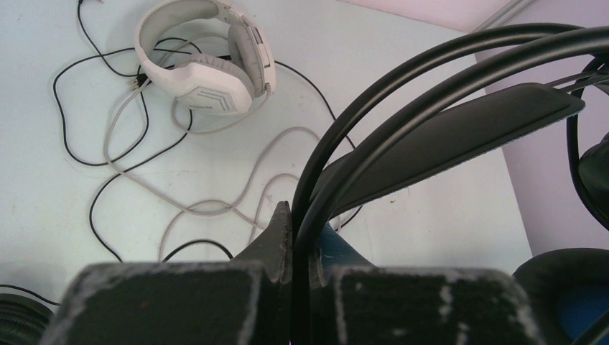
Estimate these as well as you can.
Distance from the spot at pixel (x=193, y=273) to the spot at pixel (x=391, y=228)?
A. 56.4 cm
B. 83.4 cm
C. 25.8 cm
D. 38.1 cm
A
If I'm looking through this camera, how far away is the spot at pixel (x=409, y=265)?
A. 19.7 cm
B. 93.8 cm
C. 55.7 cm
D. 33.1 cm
C
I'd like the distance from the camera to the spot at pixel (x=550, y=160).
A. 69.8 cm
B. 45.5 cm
A
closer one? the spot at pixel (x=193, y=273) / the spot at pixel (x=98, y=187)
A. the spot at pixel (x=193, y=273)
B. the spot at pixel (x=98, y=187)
A
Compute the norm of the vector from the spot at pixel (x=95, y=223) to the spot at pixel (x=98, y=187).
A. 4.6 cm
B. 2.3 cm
A
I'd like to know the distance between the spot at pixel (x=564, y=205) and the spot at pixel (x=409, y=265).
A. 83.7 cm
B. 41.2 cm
B
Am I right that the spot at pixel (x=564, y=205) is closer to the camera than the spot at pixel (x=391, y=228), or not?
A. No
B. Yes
A
